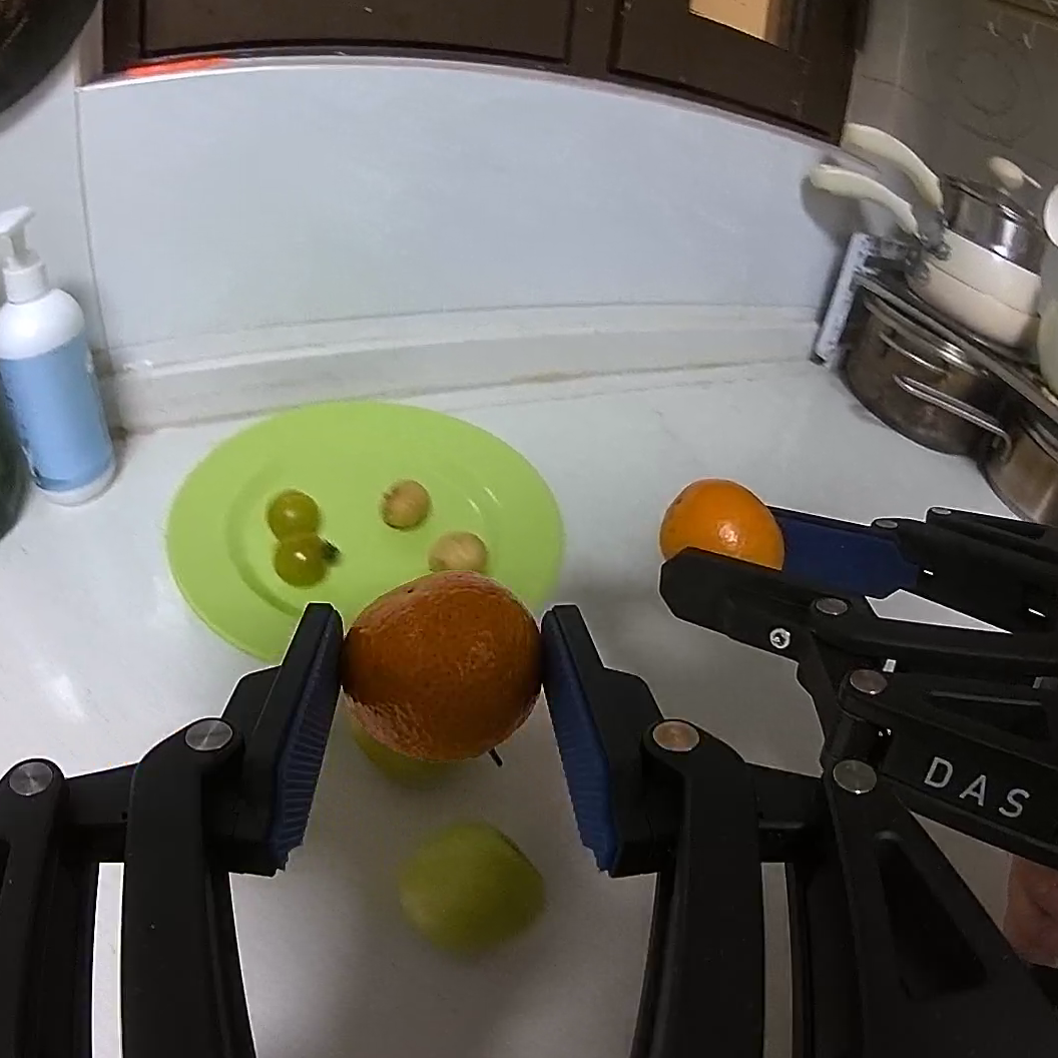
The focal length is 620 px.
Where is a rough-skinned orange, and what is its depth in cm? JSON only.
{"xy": [444, 666], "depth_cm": 10.2}
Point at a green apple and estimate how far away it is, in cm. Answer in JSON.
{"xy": [471, 884], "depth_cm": 16.3}
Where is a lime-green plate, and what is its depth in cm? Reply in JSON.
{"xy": [509, 476], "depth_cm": 38.3}
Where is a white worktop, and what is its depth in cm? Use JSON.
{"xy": [649, 426], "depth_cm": 47.8}
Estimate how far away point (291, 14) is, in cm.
34.9
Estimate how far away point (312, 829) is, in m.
0.214
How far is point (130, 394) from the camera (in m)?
0.402
